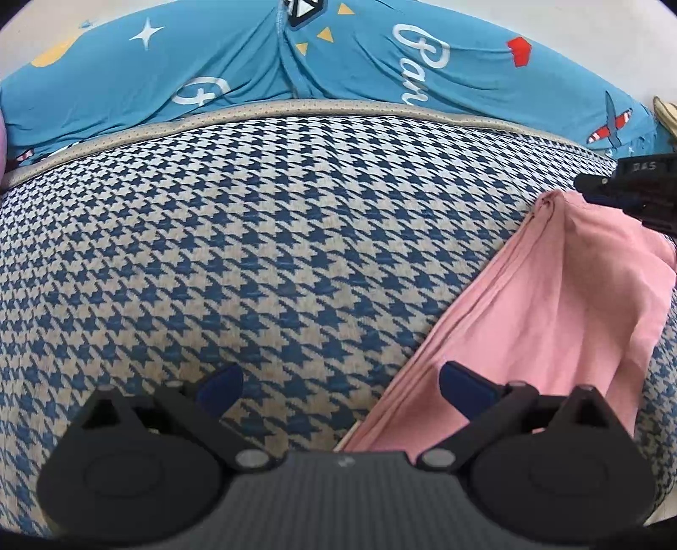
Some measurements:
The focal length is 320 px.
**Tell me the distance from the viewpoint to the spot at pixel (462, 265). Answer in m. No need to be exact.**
0.22 meters

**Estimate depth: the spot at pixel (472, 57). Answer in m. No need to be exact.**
0.32 meters

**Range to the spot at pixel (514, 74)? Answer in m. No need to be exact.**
0.34 meters

